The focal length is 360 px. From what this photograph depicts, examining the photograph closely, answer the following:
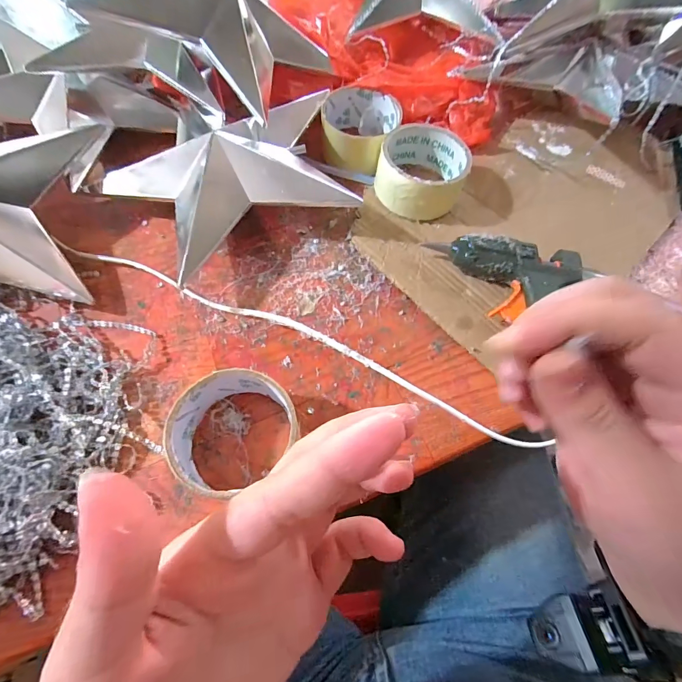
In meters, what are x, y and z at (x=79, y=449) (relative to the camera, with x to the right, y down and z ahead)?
(-0.179, 0.074, 0.249)

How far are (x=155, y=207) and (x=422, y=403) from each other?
316mm

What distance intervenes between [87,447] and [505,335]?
0.276 meters

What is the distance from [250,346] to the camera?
304mm

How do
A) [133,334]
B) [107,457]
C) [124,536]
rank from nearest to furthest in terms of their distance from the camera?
[124,536] < [107,457] < [133,334]

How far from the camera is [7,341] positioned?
26.6 centimetres

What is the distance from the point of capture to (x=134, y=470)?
0.261 metres

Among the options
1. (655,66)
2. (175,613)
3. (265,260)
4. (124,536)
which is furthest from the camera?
(655,66)

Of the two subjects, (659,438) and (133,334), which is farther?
(133,334)

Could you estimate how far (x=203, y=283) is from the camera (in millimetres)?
325

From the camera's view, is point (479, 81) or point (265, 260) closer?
point (265, 260)

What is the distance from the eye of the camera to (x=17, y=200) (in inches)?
11.89

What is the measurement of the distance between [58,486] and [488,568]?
37.1cm

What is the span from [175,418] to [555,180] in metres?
0.427

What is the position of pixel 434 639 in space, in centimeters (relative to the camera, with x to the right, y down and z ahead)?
(8.6, 27.6, 33.7)

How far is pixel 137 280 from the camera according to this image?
1.059 feet

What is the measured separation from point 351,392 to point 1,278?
0.303 metres

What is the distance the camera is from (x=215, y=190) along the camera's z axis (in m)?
0.307

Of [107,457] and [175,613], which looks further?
[107,457]

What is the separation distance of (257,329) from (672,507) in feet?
0.883

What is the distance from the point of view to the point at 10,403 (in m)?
0.242

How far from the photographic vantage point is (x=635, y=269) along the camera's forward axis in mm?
347

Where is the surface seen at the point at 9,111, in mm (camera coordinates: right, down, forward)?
(-340, -236, 375)
